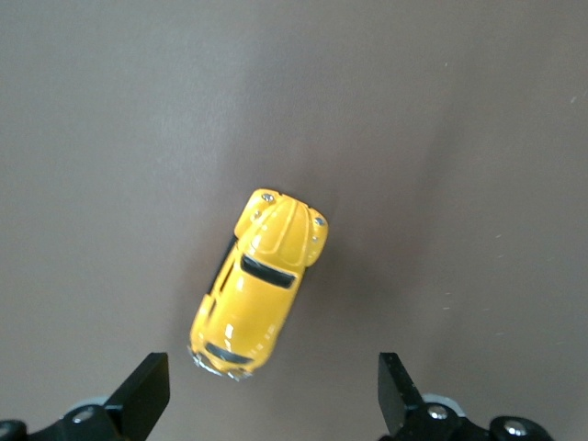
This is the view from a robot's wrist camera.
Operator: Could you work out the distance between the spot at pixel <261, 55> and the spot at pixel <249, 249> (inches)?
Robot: 4.1 inches.
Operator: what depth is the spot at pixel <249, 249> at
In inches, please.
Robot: 7.1 inches.
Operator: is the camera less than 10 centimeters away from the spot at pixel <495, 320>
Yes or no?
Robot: No.
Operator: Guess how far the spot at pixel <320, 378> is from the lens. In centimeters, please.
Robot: 22.5 centimeters.
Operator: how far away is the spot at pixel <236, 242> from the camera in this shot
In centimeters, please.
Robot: 20.6 centimeters.
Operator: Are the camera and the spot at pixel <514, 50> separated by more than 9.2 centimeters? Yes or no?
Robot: Yes.
